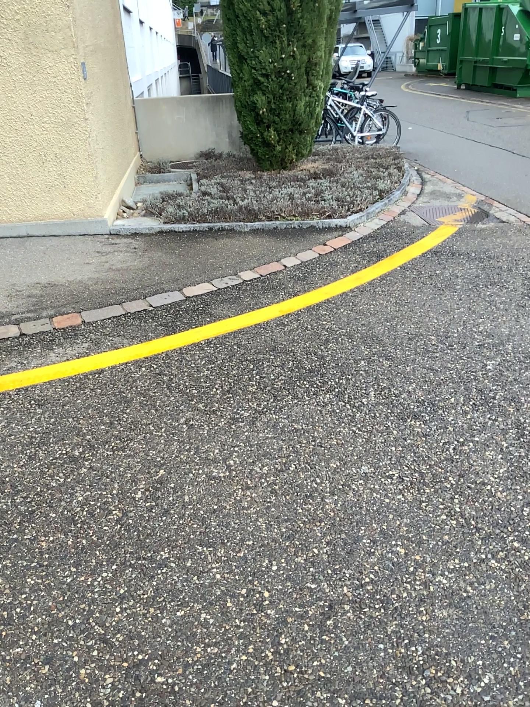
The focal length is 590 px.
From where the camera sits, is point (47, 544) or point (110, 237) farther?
point (110, 237)

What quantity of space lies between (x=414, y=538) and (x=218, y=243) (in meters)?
3.27

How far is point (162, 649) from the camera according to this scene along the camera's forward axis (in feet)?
5.20

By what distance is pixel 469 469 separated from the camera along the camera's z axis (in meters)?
2.24

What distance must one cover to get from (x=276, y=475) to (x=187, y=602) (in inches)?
25.0

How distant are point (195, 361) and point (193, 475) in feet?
2.96

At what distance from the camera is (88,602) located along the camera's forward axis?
67.6 inches

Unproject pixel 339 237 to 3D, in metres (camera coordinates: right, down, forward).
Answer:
(0.62, -0.89, 4.82)

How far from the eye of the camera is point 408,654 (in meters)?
1.58

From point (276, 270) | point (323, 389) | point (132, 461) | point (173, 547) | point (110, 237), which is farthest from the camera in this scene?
point (110, 237)

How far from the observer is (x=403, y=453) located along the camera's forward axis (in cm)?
234

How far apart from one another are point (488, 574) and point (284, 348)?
5.38ft

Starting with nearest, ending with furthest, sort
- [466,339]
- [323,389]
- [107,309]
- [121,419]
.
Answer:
1. [121,419]
2. [323,389]
3. [466,339]
4. [107,309]

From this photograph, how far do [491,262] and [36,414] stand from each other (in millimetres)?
3361

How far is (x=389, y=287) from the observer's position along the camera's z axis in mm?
3959

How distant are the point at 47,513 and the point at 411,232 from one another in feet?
12.7

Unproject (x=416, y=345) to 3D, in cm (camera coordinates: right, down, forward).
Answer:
(84, 0, 320)

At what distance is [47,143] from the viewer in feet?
15.1

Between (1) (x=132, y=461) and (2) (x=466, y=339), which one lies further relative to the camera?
(2) (x=466, y=339)

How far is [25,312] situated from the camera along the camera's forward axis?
3.57 metres

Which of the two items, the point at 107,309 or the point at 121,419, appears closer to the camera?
the point at 121,419

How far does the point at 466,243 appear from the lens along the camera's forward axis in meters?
4.75

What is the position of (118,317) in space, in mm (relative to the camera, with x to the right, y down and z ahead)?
(-875, -170, 3531)
